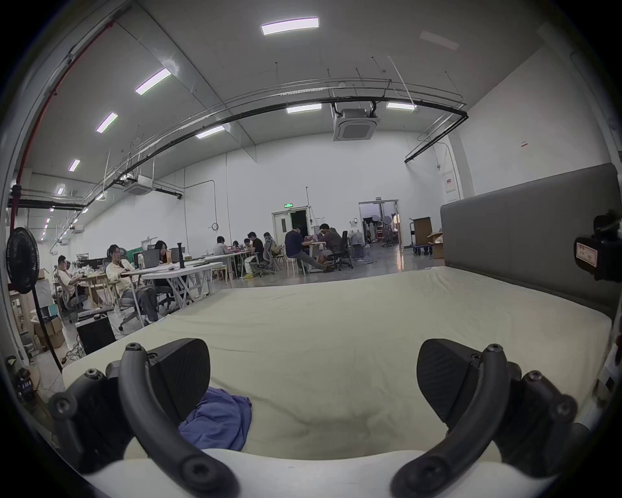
Estimate the camera's range to point (441, 166). Report lengths in meters. Tell me briefly. -> Around 6.32 meters.
Estimate the camera's range to point (321, 118). Report lengths in meters. Tell me briefly. -> Estimated at 5.75 meters.
From the camera's viewpoint, is point (293, 155) closer in than point (221, 240)? (yes/no) -> no
How far from the camera would you say point (400, 147) is? Report lengths in meters. Tell me briefly. -> Approximately 6.64 meters.
Work out how far point (244, 109) is from the camera's viewpoint. Report lengths in meters. Answer in a sentence. -> Its depth is about 4.46 meters.
What's the z-distance of point (295, 232) from the camera? Report lengths in meters. Tell me briefly. -> 4.33 meters, roughly.
